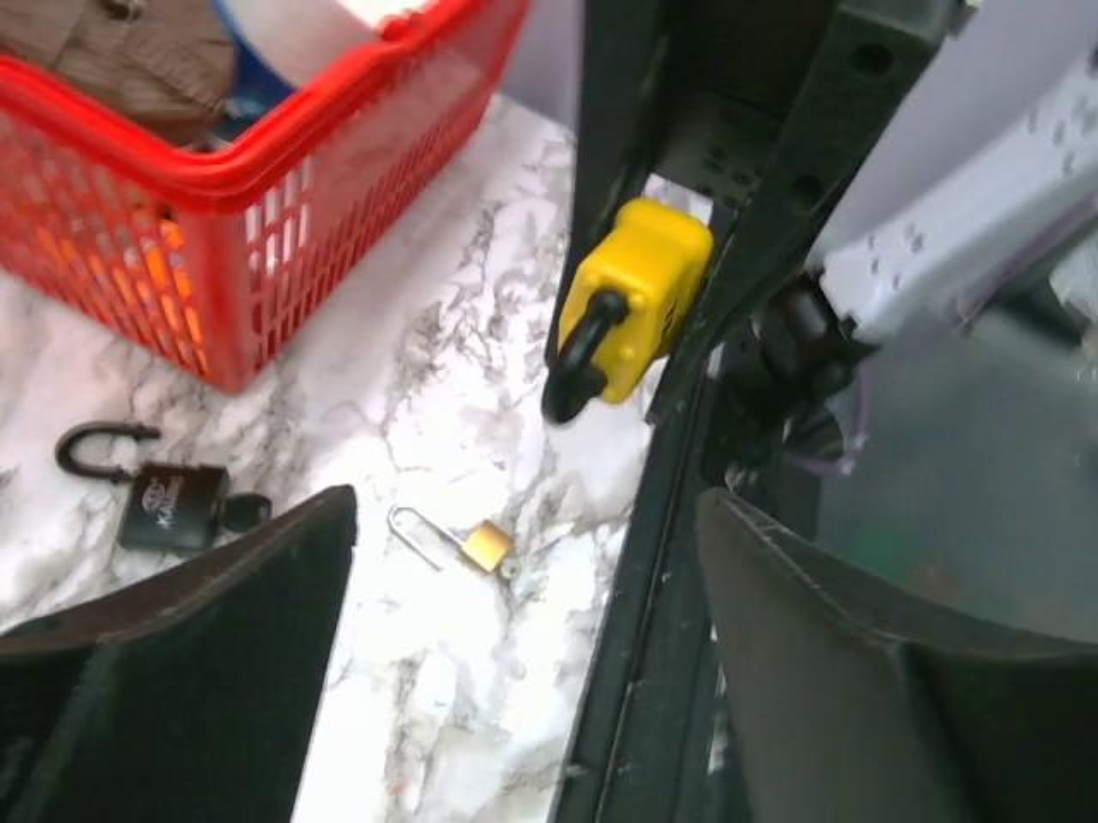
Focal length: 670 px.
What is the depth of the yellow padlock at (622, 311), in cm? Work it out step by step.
Physical size ~ 6.1 cm
Edges: (576, 413), (669, 208)
Size in pixels = sqrt((669 - 576)**2 + (413 - 208)**2) = 225 px
Distance from the camera = focal length * physical size / size in pixels = 670 * 6.1 / 225 = 18.2 cm
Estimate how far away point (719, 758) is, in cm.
44.7
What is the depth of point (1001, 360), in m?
0.773
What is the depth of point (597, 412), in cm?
55.8
